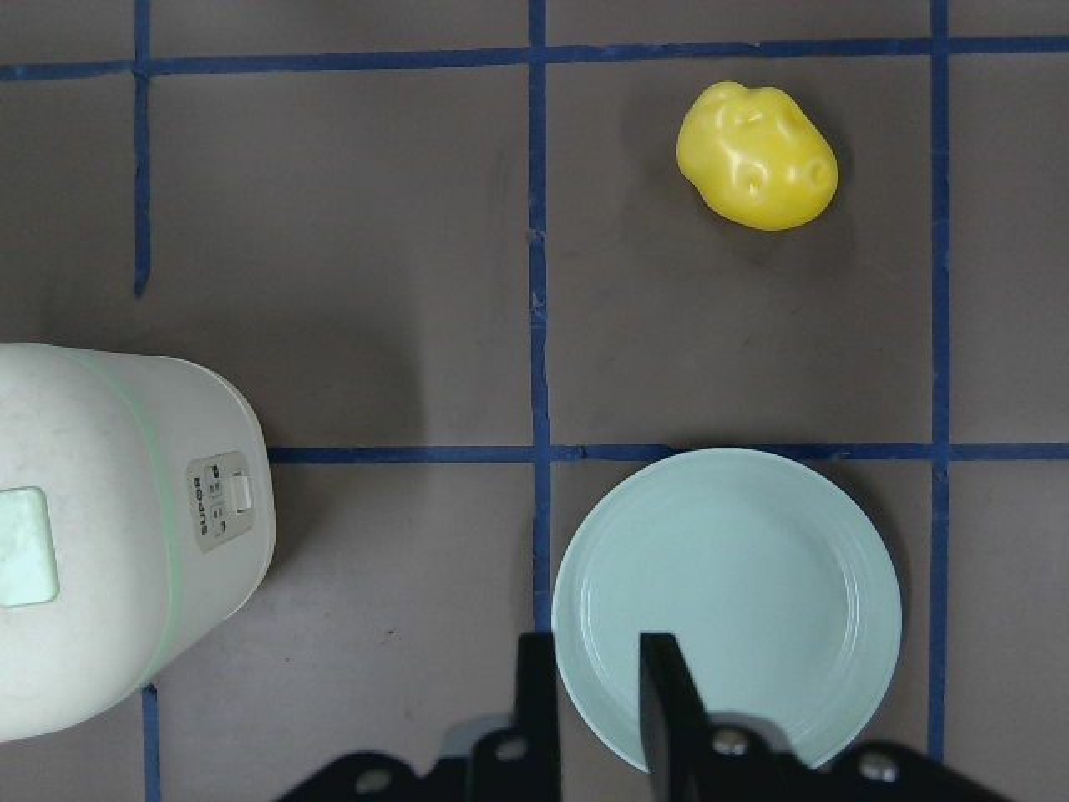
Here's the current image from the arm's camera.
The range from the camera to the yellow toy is 41.9 cm.
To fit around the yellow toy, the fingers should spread 9.4 cm.
